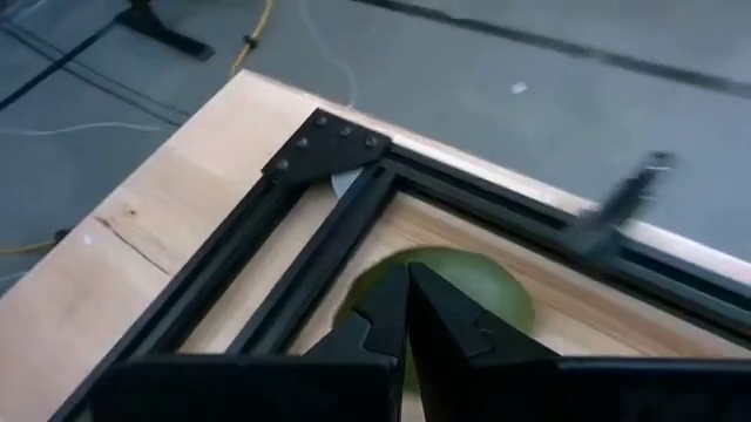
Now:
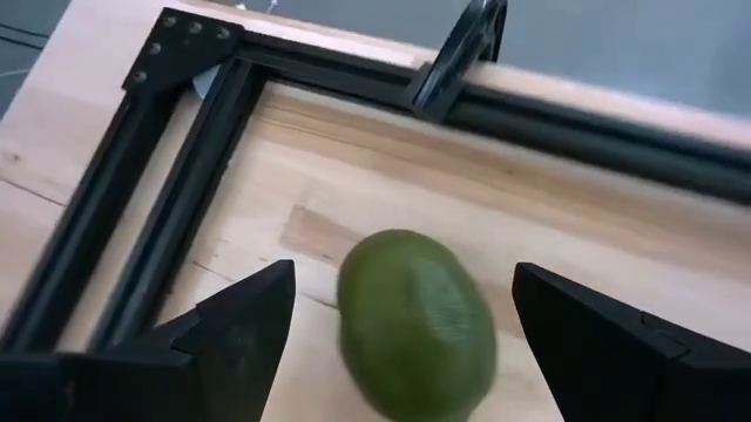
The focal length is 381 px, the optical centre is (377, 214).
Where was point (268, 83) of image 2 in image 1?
[399, 193]
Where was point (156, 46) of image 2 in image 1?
[303, 140]
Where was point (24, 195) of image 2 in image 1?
[129, 250]
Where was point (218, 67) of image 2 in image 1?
[360, 170]
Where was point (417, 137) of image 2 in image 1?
[556, 281]
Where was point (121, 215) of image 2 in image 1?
[221, 294]
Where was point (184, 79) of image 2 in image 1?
[322, 175]
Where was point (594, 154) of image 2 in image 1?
out of view
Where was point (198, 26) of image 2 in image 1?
[348, 130]
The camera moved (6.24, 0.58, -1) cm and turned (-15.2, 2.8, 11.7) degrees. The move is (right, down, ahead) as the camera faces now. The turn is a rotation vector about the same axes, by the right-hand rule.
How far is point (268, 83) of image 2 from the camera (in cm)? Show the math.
Same point in image 1: (399, 193)
Lens distortion: small
With the camera's turn undone = (399, 193) rotated by (15.2, -2.8, -11.7) degrees = (365, 86)
Disparity in x = 365 − 268 = 97 px
Pixels from centre = 365 − 377 = -12 px
Depth = (focal length × move right − pixels from centre × move ahead) / disparity = (381 × 6.24 − (-12) × (-1)) / 97 = (2377.44 − 12) / 97 = 2365.44 / 97 = 24.4 cm
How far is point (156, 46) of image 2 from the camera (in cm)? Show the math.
Same point in image 1: (303, 140)
Lens distortion: small
With the camera's turn undone = (303, 140) rotated by (15.2, -2.8, -11.7) degrees = (250, 47)
Disparity in x = 250 − 156 = 94 px
Pixels from centre = 250 − 377 = -127 px
Depth = (focal length × move right − pixels from centre × move ahead) / disparity = (381 × 6.24 − (-127) × (-1)) / 94 = (2377.44 − 127) / 94 = 2250.44 / 94 = 23.9 cm
